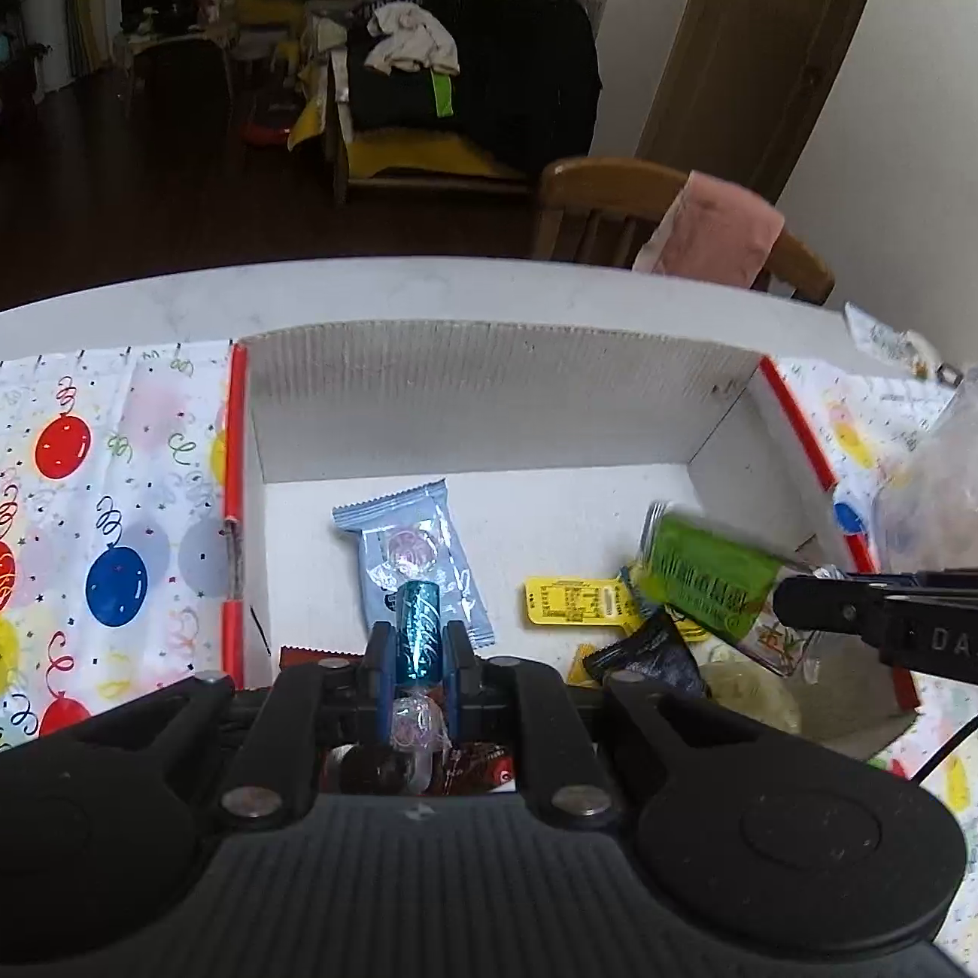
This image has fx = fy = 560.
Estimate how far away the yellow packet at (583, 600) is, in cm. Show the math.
Real size ≈ 2.6 cm
Endpoints: (583, 578), (583, 627)
Apparent size = 627 - 578 = 49 px
Depth = focal length × real size / apparent size = 560 × 2.6 / 49 = 29.7 cm
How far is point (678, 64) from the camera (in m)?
1.420
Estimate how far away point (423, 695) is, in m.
0.145
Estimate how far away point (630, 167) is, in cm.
58.7
